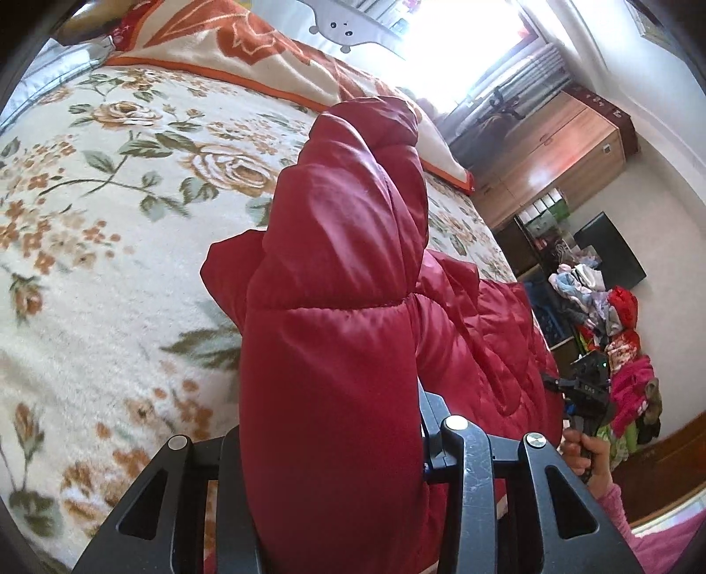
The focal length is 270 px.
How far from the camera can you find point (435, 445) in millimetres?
76

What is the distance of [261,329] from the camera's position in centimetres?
7.0

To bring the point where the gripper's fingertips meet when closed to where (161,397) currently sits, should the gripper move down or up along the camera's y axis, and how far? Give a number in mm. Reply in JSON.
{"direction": "down", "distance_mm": 28}

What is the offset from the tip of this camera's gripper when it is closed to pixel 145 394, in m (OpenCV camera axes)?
(-0.136, 0.025, 0.000)

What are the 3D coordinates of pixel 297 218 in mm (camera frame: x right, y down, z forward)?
(-18, -25, 78)

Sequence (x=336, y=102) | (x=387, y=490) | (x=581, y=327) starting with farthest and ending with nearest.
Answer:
1. (x=581, y=327)
2. (x=336, y=102)
3. (x=387, y=490)

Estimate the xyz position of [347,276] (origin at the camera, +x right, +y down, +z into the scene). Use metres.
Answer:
(-0.003, -0.007, 0.077)

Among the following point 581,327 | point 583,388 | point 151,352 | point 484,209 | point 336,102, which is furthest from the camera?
point 484,209

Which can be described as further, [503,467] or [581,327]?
[581,327]

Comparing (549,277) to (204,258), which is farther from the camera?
(549,277)

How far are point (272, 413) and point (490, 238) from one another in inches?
44.88

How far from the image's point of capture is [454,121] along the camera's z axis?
1.362 metres

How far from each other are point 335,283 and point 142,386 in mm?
157

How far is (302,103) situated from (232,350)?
740 millimetres

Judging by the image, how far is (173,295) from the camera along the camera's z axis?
18.4cm

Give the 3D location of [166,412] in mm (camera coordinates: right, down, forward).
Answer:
(-122, 71, 134)

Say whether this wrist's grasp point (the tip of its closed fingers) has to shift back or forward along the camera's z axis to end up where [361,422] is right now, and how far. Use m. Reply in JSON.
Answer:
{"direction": "back", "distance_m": 0.065}

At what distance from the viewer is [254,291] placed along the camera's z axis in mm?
74

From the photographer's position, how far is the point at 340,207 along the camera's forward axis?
83mm

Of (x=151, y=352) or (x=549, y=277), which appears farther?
(x=549, y=277)

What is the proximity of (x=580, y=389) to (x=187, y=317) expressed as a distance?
51.0cm

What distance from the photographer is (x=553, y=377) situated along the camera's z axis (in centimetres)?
35.0

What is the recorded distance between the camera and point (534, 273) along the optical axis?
1817mm

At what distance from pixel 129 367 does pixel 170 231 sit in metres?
0.139

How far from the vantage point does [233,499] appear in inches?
1.96

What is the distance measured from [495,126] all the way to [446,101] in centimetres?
92.0

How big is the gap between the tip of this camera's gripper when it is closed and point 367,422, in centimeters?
6.4
